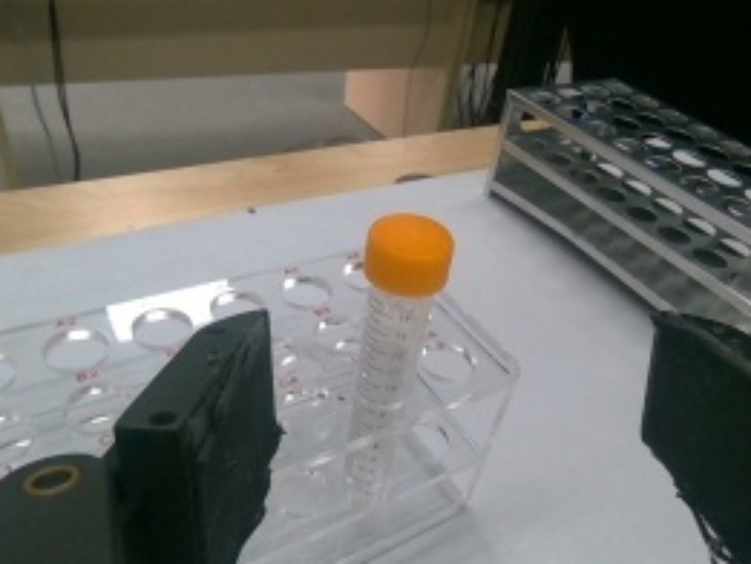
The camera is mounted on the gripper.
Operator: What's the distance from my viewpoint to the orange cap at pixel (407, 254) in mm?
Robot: 143
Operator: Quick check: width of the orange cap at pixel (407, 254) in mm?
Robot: 20
